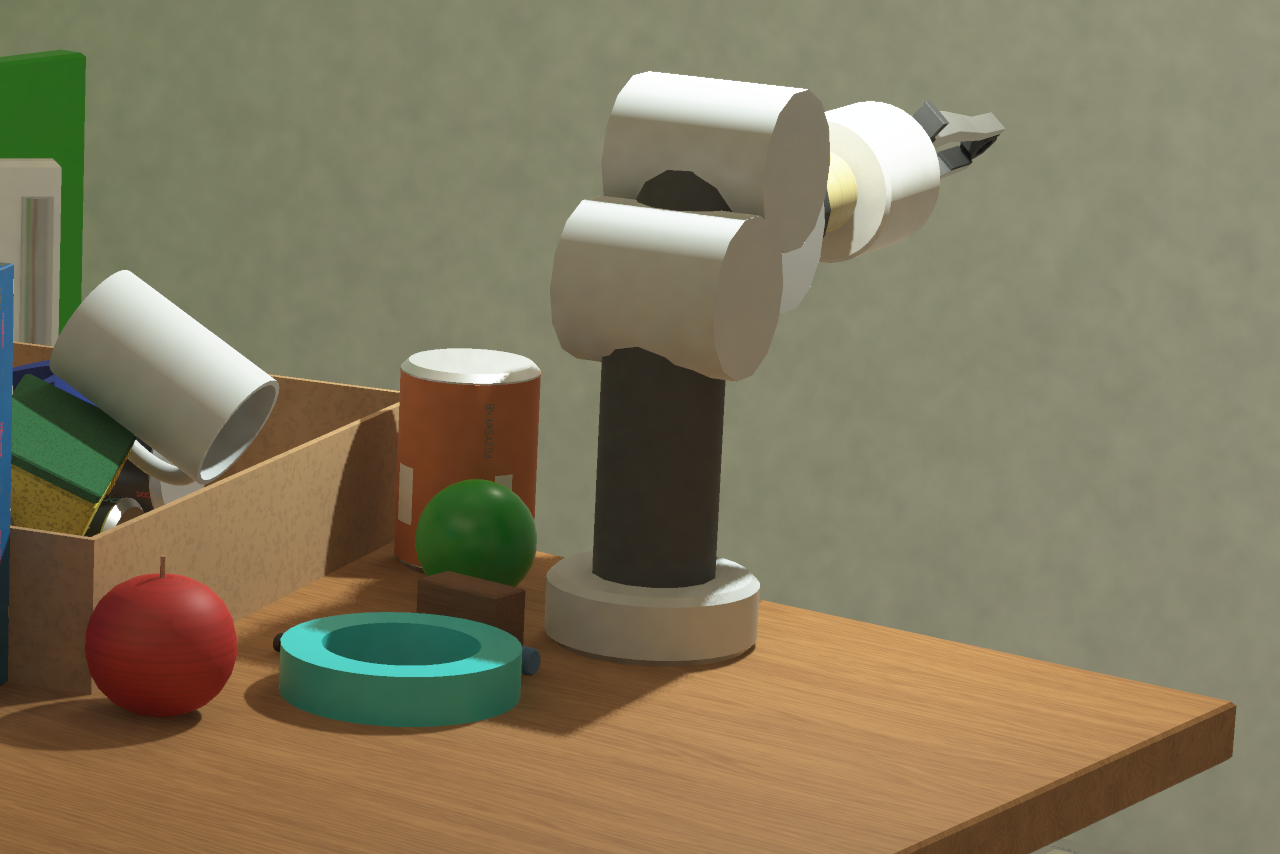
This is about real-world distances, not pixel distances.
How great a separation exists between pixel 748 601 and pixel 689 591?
0.105ft

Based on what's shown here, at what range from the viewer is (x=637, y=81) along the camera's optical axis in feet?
7.080

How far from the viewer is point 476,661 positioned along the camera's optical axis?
2.025 m

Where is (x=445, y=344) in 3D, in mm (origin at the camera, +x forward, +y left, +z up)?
(5040, 227, 96)

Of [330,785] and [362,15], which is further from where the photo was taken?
[362,15]

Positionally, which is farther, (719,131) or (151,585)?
(719,131)

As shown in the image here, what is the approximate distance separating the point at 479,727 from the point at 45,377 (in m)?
0.428

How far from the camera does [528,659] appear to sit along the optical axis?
2087 mm

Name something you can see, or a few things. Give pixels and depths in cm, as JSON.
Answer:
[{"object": "ball", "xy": [477, 533], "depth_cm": 219.1}, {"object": "mug", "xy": [163, 380], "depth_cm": 217.1}]

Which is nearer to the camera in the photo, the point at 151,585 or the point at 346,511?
the point at 151,585

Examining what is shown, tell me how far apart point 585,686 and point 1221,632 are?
8.640ft

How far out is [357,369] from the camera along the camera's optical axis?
5.105 meters

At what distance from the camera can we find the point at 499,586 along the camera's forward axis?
2.128 metres

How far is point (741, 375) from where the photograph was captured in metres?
2.116

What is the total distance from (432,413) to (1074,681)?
37.0cm

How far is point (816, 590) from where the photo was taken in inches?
191.29

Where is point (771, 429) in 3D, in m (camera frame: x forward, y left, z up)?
(4.852, -0.148, -0.003)

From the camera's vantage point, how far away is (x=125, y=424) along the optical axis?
2193 mm
